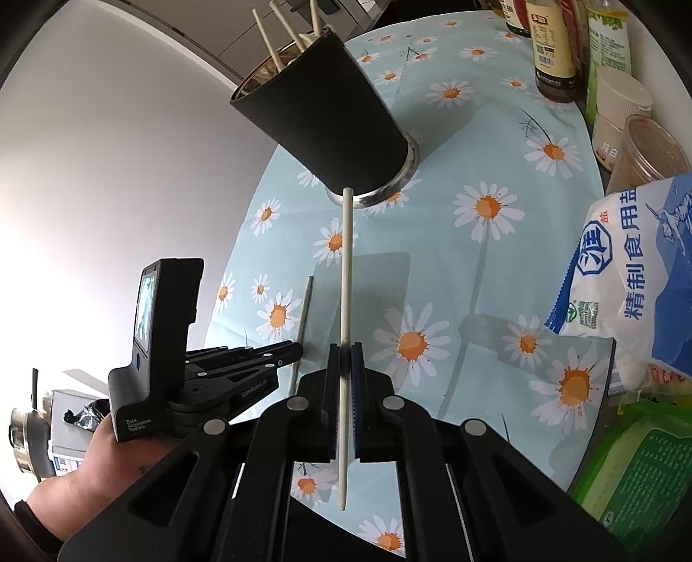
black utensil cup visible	yes
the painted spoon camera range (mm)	no painted spoon in this image
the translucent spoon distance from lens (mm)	not visible
